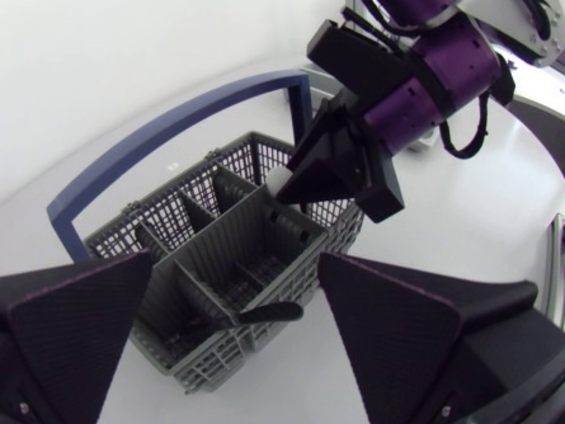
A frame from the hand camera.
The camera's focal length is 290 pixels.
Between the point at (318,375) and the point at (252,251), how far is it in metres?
That's roughly 0.142 m.
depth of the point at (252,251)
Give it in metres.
That's 0.288 m.
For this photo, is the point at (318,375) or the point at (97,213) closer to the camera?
the point at (318,375)
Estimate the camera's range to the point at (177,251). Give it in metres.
Around 0.204 m.
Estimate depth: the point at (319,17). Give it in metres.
Close to 0.987 m.
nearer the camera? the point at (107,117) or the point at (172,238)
Going with the point at (172,238).
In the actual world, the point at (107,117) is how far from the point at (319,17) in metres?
My estimate is 0.924 m.
